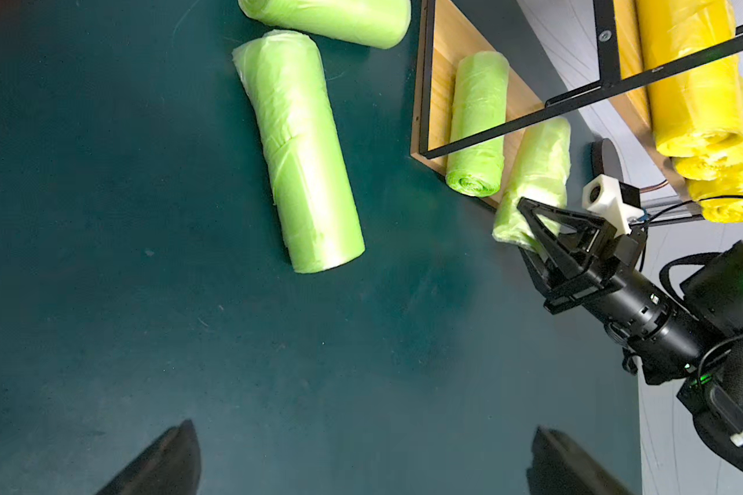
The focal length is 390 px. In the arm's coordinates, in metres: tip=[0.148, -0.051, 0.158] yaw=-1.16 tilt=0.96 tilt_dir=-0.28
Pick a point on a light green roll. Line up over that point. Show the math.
Light green roll: at (540, 169)
Where the gripper would land: (367, 452)
Offset right in the image ≈ 0.285 m
Offset up in the image ≈ 0.162 m
Image right, in the arm's axes = (cos(yaw), sin(yaw)) = (cos(-1.16), sin(-1.16)) = (0.399, -0.917)
Image up, in the arm's axes = (-sin(yaw), cos(yaw)) = (0.917, 0.399)
Move = offset right · image right + offset up · image up = 0.285 · (0.399, -0.917) + 0.162 · (0.917, 0.399) = (0.262, -0.197) m
New position = tip + move = (0.148, -0.051) + (0.262, -0.197) = (0.410, -0.248) m
Length of the move = √(0.262² + (-0.197)²) = 0.328 m
Lined up already (within 0.02 m)? 0.328 ≥ 0.02, so no
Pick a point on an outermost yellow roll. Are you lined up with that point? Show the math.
Outermost yellow roll: at (687, 15)
Where the gripper would land: (367, 452)
Offset right in the image ≈ 0.255 m
Offset up in the image ≈ 0.225 m
Image right, in the arm's axes = (cos(yaw), sin(yaw)) = (cos(-1.16), sin(-1.16)) = (0.399, -0.917)
Image up, in the arm's axes = (-sin(yaw), cos(yaw)) = (0.917, 0.399)
Move = offset right · image right + offset up · image up = 0.255 · (0.399, -0.917) + 0.225 · (0.917, 0.399) = (0.308, -0.144) m
New position = tip + move = (0.148, -0.051) + (0.308, -0.144) = (0.456, -0.195) m
Length of the move = √(0.308² + (-0.144)²) = 0.340 m
Lined up (within 0.02 m)? 0.340 ≥ 0.02, so no
